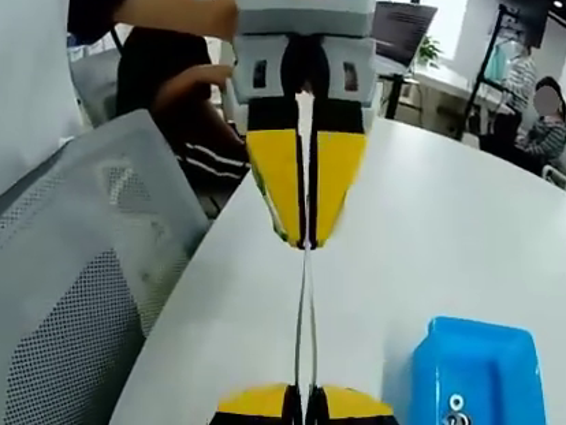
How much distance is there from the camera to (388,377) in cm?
20.6

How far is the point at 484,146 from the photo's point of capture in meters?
1.818

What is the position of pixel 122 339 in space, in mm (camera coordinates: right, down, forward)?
(-166, 120, 238)

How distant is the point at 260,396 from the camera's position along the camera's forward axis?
0.276ft

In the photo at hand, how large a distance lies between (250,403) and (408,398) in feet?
0.611

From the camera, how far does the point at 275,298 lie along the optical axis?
26.7cm

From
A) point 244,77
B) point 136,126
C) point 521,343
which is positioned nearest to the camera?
point 244,77

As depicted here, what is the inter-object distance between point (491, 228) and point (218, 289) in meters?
0.422

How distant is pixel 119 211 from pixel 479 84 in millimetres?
2005

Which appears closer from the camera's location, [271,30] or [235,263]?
[271,30]

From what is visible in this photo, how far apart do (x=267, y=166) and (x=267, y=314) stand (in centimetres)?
18.0

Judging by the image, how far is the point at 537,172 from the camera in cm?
144.0

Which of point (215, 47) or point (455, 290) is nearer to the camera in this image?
point (455, 290)

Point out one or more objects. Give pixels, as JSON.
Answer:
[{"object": "grey mesh chair", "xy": [48, 334]}]

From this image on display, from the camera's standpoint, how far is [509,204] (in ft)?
1.497

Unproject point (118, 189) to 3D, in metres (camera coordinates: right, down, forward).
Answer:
(-0.166, -0.029, 0.258)

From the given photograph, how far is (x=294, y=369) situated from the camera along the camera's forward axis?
0.210 m

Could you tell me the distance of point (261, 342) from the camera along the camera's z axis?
23.0cm
